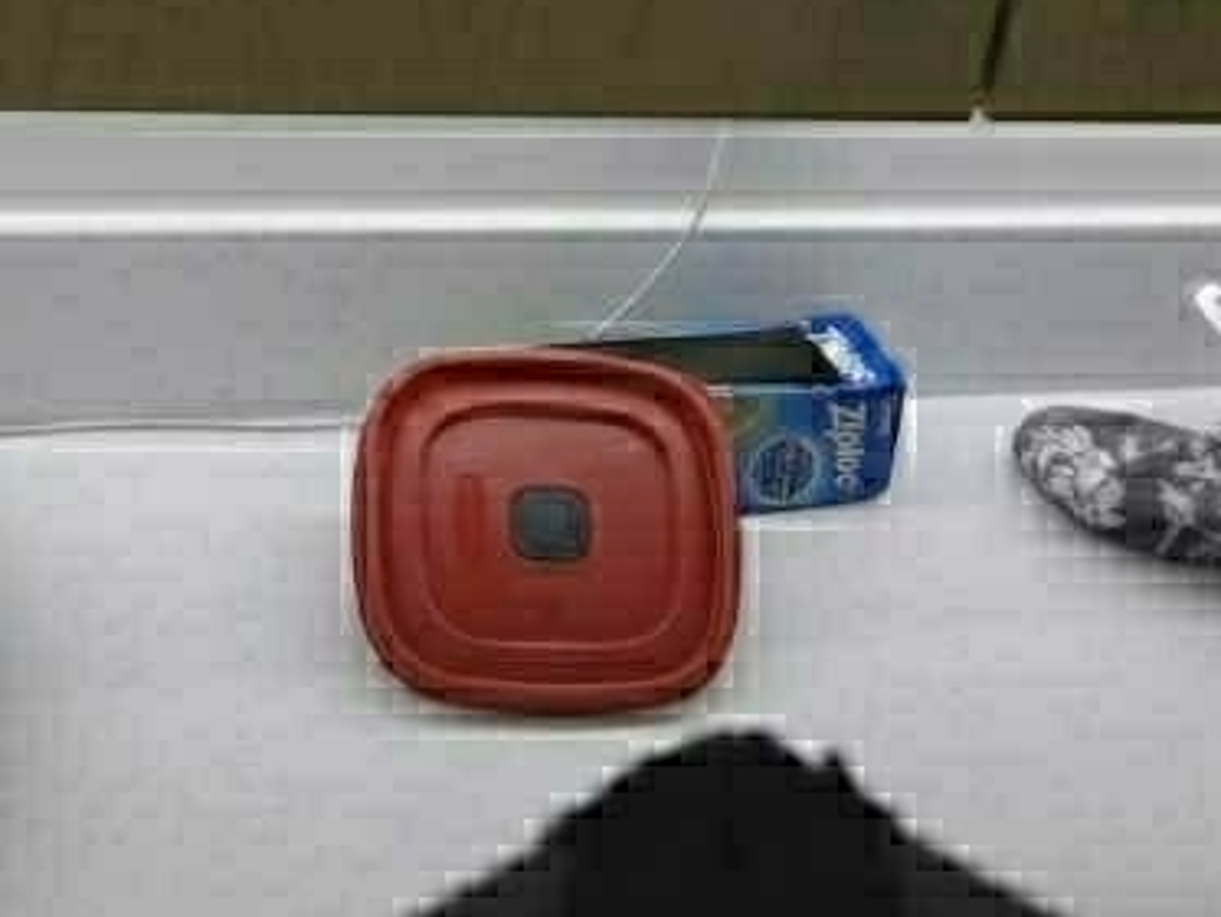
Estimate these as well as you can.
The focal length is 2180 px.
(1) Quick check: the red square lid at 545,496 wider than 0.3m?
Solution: No.
